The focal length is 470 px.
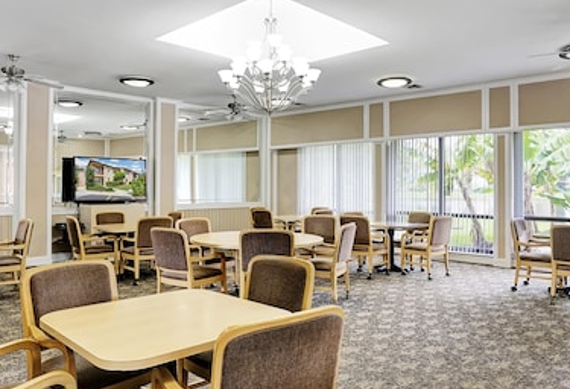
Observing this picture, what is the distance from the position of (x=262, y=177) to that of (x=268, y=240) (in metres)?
5.75

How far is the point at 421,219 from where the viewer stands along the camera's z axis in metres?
6.96

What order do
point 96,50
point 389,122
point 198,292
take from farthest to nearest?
point 389,122 → point 96,50 → point 198,292

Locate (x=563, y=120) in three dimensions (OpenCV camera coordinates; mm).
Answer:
(3861, -1022, 6198)

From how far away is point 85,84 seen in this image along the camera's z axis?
7599 millimetres

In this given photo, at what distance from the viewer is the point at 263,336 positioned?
55.0 inches

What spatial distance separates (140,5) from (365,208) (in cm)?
563

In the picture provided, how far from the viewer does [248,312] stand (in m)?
2.16

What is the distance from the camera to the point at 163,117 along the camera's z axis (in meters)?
8.68

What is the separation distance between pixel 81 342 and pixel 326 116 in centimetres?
777

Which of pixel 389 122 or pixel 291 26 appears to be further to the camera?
pixel 389 122

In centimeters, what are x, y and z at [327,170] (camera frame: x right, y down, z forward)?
(87, -48, 929)

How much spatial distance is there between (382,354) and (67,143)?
14.0m

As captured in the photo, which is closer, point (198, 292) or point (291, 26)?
point (198, 292)

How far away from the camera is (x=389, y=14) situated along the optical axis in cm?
425

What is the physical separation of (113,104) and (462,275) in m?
6.82

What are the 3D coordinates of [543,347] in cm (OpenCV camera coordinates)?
(203, 120, 358)

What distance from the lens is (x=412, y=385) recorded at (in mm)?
2973

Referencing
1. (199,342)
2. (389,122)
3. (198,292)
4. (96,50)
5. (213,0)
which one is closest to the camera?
(199,342)

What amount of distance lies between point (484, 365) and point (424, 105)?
17.3ft

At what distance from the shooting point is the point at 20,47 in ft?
18.2

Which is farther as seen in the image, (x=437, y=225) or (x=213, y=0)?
(x=437, y=225)

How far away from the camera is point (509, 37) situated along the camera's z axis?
15.7ft
